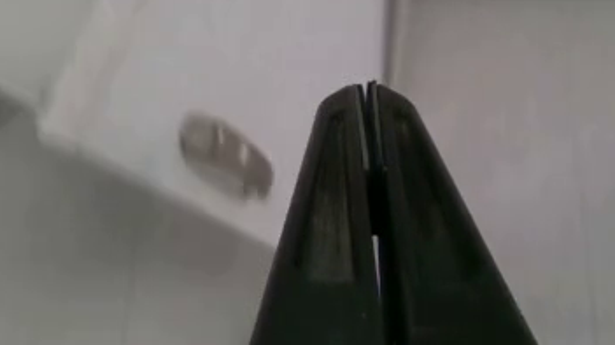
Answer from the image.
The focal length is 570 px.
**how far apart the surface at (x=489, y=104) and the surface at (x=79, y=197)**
75.9 centimeters.

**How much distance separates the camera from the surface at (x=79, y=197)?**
106.8 centimeters.

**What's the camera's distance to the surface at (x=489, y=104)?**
98.5 centimeters.

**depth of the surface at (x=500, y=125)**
97.3 centimeters.

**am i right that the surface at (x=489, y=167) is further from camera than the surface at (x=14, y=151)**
No.

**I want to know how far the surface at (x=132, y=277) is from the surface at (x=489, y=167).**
64.3 centimeters.

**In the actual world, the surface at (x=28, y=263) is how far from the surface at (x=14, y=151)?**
22.1 centimeters.

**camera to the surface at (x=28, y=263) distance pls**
105.0 centimeters.

